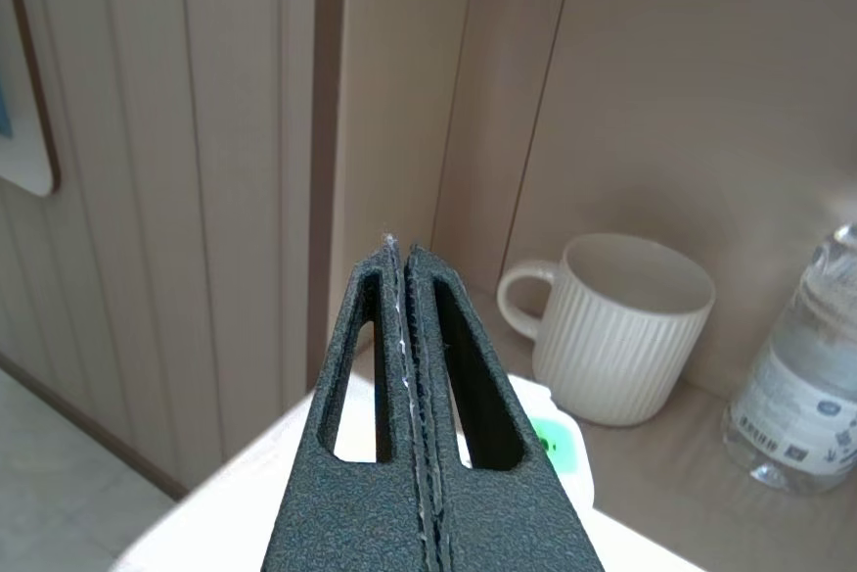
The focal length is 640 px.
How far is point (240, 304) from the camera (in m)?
0.796
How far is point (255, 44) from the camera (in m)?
0.582
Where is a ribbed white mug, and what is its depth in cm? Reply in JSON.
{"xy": [615, 330], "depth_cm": 33.2}
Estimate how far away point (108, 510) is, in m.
1.193
